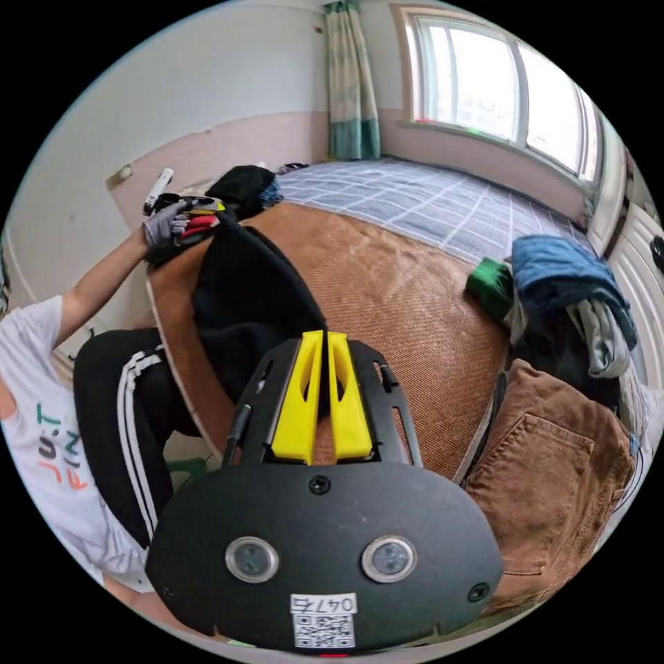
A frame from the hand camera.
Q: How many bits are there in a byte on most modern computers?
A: Eight bits
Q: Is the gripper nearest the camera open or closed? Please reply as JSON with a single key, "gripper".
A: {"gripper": "closed"}
Q: How far is the grey checked sheet near x=429, y=200 from me, looking through this camera? Roughly is fine.
A: 70 centimeters
Q: So how far is the point at x=214, y=208 from the point at x=445, y=459? Roughly is fine.
A: 98 centimeters
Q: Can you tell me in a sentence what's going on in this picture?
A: In a bedroom, a person in a white T-shirt and black striped trousers sits by a bed with a brown mat and piles of clothes on it, seen from behind a black gripper with yellow fingers.
